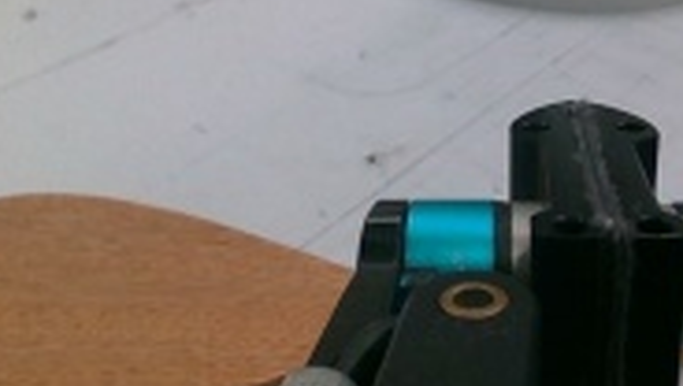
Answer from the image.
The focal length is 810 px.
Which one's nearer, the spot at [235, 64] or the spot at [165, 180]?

The spot at [165, 180].

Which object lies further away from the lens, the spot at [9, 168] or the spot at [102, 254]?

The spot at [9, 168].

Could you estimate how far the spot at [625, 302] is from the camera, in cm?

7.1 cm.

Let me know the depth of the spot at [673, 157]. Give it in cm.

24.7 cm.

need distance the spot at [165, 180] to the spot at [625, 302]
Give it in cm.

19.7 cm.

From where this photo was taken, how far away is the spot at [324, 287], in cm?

21.3 cm.

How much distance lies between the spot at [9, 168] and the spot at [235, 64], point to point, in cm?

7.9 cm.

